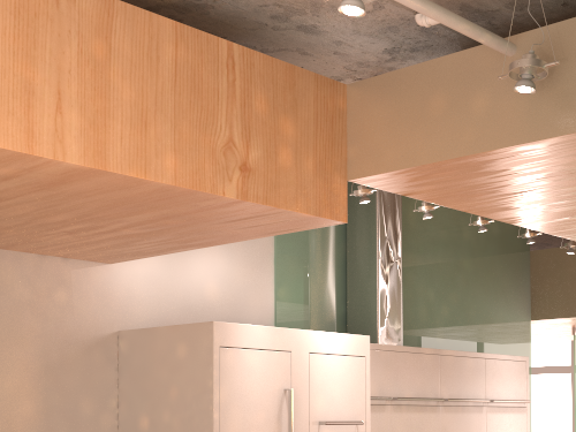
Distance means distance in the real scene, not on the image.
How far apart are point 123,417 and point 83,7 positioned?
7.96 ft

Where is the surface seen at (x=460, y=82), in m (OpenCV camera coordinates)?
(0.64, -0.49, 3.95)

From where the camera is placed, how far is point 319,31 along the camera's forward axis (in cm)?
433

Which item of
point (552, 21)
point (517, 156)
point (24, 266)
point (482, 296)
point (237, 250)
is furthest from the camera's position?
point (482, 296)

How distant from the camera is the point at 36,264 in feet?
16.2

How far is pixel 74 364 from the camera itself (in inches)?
197

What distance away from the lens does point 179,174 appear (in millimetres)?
3572

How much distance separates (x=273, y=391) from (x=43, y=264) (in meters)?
1.29

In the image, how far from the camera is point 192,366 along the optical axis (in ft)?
15.8

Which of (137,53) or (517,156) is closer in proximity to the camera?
(137,53)

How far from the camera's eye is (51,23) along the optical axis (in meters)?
3.27

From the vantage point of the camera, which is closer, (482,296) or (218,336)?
(218,336)

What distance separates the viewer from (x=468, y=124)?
389cm

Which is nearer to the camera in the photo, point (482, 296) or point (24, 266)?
point (24, 266)

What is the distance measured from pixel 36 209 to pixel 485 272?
471cm

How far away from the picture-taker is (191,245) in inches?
187

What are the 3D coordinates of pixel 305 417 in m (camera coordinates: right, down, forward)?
(0.09, 1.03, 5.14)

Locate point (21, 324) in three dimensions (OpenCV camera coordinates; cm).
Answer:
(-127, 51, 482)

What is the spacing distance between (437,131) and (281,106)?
0.60 m

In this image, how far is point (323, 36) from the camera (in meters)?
4.38

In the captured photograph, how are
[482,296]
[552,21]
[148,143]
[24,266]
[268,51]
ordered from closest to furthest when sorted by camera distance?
[148,143], [552,21], [268,51], [24,266], [482,296]

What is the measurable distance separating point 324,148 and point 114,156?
1071 millimetres

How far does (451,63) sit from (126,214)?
1.37 metres
